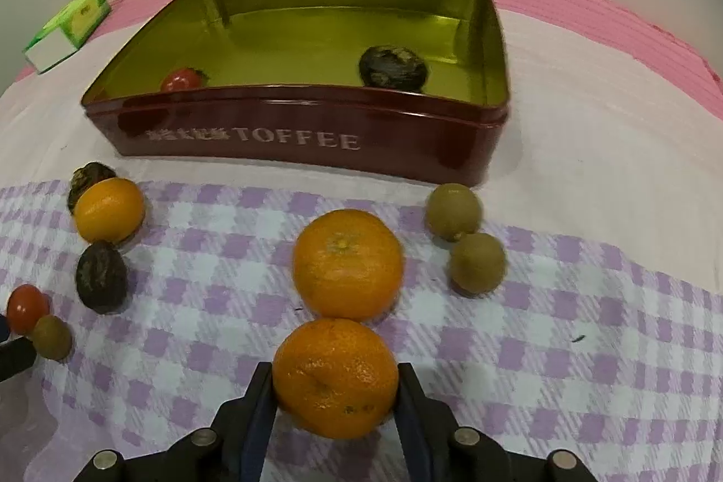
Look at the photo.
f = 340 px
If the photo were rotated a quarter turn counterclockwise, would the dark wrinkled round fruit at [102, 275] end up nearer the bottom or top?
bottom
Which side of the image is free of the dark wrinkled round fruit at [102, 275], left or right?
right
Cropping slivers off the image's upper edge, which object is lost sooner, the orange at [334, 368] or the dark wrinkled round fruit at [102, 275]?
the dark wrinkled round fruit
